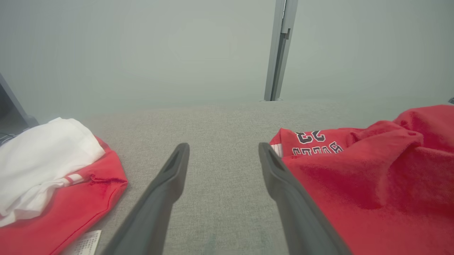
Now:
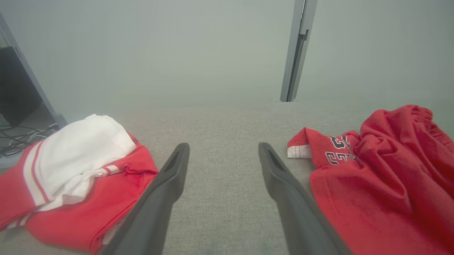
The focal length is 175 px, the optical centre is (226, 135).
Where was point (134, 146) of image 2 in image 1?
[103, 151]
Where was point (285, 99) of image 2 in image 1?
[269, 98]
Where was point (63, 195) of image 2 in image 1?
[15, 210]
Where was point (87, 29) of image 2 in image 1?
[58, 26]
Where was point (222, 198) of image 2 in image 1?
[196, 206]
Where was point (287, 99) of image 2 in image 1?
[271, 98]
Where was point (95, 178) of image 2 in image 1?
[55, 189]
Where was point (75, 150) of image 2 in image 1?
[33, 158]
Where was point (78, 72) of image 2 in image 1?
[50, 72]
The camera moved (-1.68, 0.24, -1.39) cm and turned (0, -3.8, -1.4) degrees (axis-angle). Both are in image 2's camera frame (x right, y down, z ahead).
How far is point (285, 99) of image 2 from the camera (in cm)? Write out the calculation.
In image 1: (269, 98)
Lens distortion: small
Without the rotation = (269, 98) rotated by (0, 3.8, 1.4) degrees = (282, 99)
Disparity in x = 282 − 285 = -3 px, too small to triangulate
Estimated depth ≈ 74.3 cm
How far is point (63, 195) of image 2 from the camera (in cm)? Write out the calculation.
In image 1: (15, 210)
Lens distortion: too large to triangulate
Estimated depth ≈ 17.6 cm
